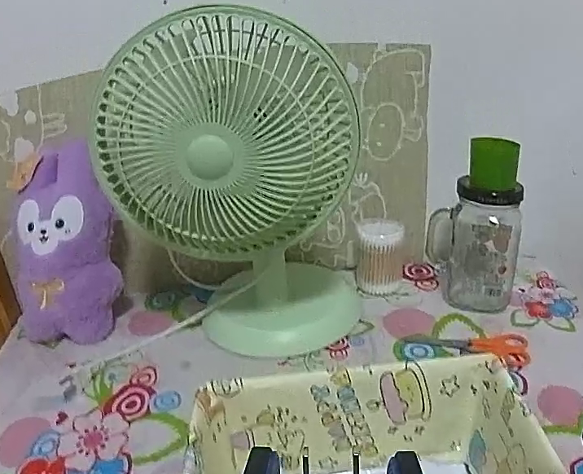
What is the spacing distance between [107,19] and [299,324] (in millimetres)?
406

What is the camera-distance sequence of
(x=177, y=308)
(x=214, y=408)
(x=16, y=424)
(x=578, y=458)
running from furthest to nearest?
(x=177, y=308) → (x=16, y=424) → (x=578, y=458) → (x=214, y=408)

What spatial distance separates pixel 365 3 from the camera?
1.746ft

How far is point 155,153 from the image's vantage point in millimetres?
368

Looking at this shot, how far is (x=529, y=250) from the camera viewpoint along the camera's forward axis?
0.670 m

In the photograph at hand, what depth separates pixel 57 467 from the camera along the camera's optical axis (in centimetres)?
35.6

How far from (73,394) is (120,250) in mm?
215

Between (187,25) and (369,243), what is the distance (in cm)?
31.8

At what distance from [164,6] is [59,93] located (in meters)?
0.156

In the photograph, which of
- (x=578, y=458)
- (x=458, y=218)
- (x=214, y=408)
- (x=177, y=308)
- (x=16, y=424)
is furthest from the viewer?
(x=177, y=308)

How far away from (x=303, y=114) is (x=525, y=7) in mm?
396

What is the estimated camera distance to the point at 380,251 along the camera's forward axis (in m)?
0.557

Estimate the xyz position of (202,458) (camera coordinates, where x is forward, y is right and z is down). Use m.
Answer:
(0.249, -0.050, 0.118)

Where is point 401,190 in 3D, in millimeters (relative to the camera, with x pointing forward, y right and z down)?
(622, 138, -61)

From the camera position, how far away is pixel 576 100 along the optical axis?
59.1 centimetres

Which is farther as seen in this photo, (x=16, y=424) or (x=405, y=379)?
(x=16, y=424)

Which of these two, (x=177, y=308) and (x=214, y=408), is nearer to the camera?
(x=214, y=408)

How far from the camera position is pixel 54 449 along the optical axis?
0.376 m

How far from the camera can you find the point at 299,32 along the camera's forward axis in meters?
0.338

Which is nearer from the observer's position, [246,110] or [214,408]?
[214,408]

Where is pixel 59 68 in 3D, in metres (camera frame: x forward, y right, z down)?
(0.523, -0.271, -0.209)

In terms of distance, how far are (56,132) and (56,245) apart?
0.146 meters

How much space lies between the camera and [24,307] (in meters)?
0.520
